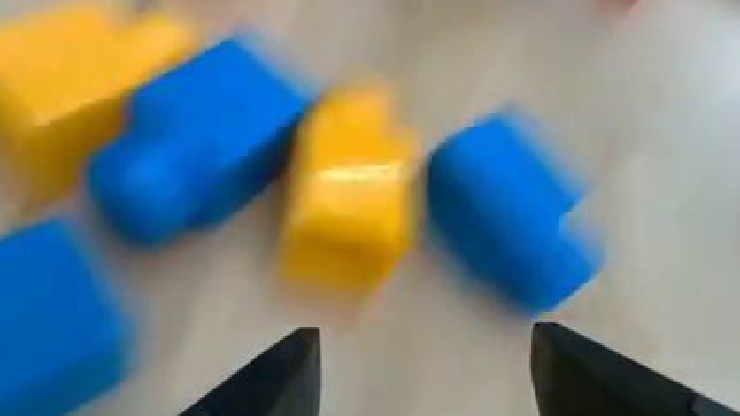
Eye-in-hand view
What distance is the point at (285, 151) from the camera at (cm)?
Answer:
It's 16.6 cm away.
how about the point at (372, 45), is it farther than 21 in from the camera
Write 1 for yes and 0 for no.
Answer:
0
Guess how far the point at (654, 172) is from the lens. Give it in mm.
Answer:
The point at (654, 172) sits about 246 mm away.
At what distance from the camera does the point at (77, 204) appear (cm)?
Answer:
I'd say 15.3 cm.
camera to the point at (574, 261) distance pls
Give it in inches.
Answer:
About 6.6 in from the camera.
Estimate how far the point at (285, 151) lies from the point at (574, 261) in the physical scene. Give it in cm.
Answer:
My estimate is 9.0 cm.
